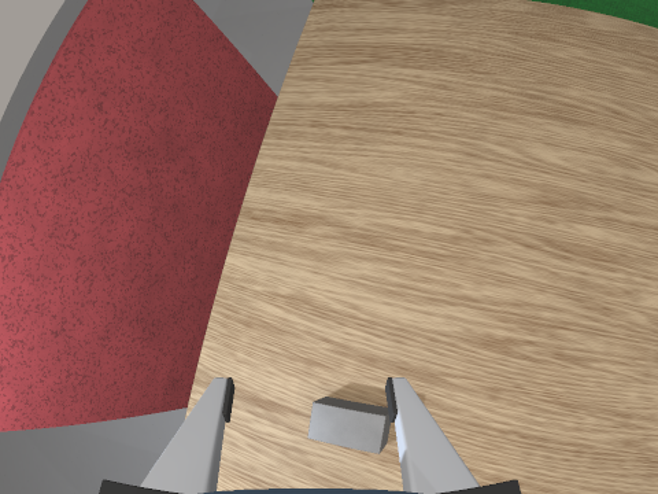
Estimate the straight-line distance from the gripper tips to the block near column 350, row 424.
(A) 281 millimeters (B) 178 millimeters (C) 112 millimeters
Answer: A
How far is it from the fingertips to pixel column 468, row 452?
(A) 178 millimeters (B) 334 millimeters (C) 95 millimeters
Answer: B
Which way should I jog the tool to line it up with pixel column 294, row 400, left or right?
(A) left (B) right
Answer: A
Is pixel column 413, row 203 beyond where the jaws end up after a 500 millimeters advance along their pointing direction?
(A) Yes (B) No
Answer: B
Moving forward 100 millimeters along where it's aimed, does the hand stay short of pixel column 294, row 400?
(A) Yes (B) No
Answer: A
